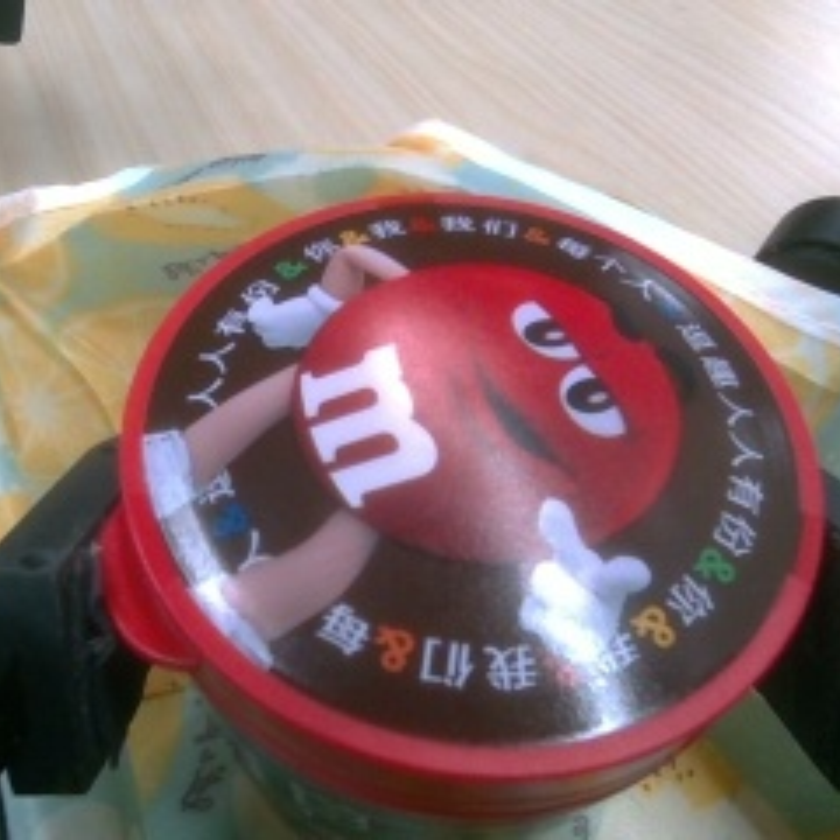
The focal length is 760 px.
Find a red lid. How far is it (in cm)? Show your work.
Pixel: (463, 540)
Edge pixels: (123, 459), (816, 553)
Apparent size = √((816 − 123)² + (553 − 459)²) = 699 px
True size ≈ 6.1 cm
Distance from the camera = focal length × true size / apparent size = 760 × 6.1 / 699 = 6.6 cm
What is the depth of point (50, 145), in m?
0.29
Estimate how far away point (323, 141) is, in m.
0.30
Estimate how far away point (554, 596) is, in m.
0.06
